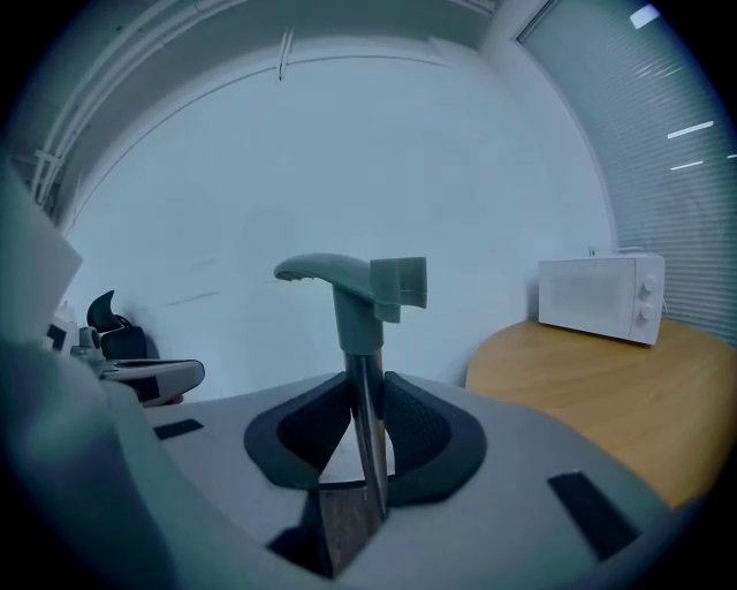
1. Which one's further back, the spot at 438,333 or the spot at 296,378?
spot at 438,333
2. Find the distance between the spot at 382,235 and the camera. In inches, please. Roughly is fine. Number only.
20
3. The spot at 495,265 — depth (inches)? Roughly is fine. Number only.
23
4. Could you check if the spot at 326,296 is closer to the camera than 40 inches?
yes
